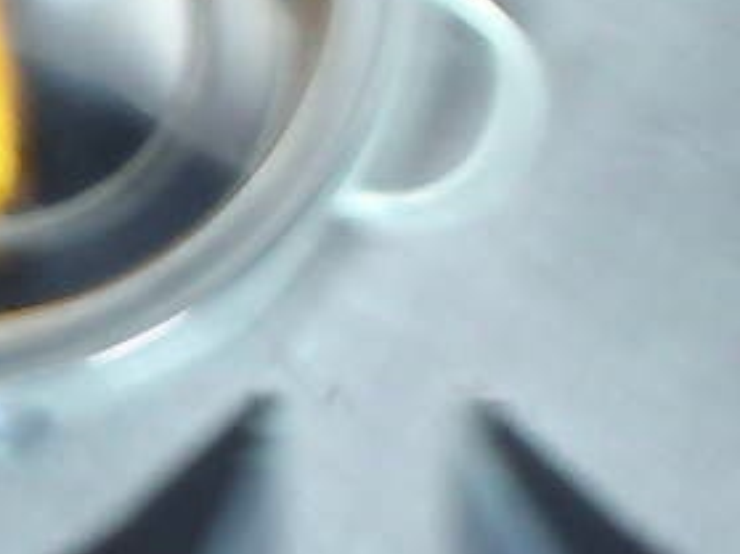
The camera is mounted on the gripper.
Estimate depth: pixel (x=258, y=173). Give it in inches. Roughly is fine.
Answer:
12 inches.
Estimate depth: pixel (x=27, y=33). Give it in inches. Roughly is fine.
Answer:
15 inches.
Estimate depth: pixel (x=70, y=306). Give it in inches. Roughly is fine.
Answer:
11 inches.
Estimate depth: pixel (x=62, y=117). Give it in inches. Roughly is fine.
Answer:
15 inches.
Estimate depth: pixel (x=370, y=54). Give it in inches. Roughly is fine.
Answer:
12 inches.
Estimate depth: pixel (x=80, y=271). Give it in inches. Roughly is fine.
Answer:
14 inches.
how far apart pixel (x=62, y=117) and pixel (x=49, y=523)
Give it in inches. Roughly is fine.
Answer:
5 inches.
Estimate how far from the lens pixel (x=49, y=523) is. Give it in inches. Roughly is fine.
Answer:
16 inches.
